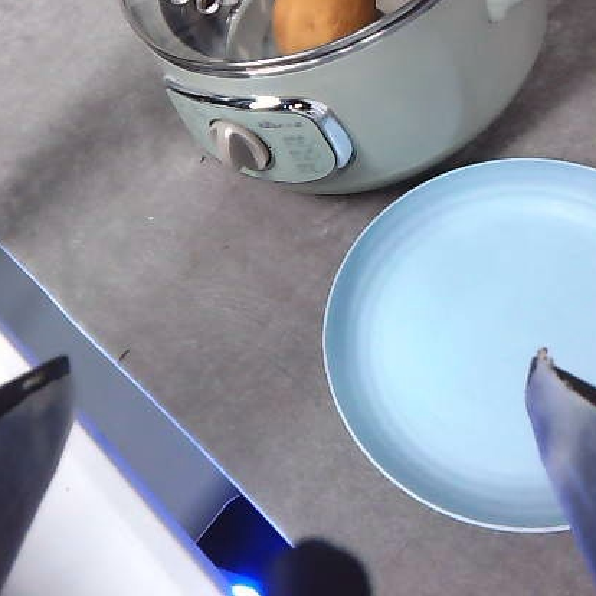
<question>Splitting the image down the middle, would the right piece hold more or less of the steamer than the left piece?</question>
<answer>more</answer>
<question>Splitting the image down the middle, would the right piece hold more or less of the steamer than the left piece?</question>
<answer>more</answer>
